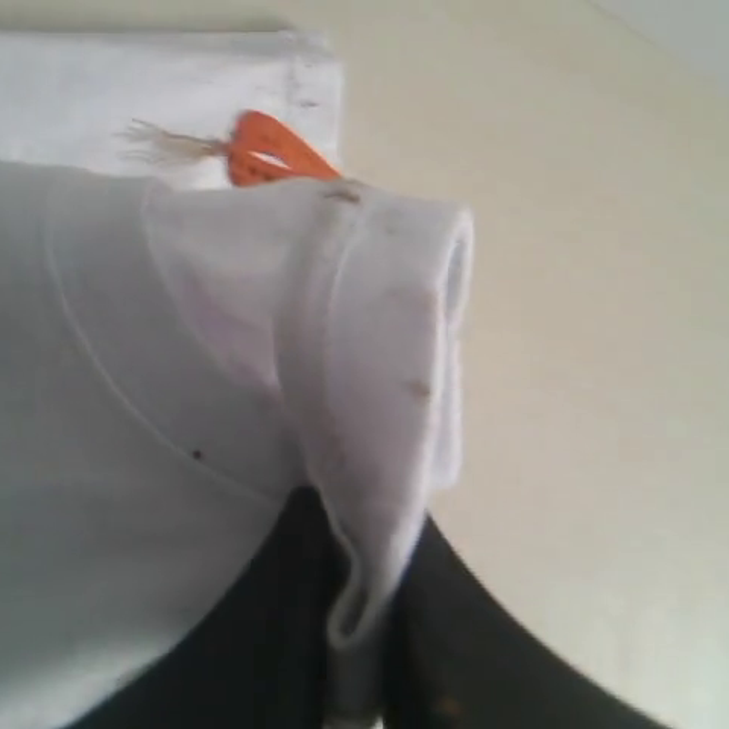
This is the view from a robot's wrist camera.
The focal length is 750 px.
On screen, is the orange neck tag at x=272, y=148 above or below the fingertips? above
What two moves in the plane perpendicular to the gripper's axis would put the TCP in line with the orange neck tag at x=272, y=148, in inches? 1.1 to the left and 1.6 up
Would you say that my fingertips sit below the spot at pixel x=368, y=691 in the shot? no
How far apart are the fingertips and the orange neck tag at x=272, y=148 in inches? 7.8
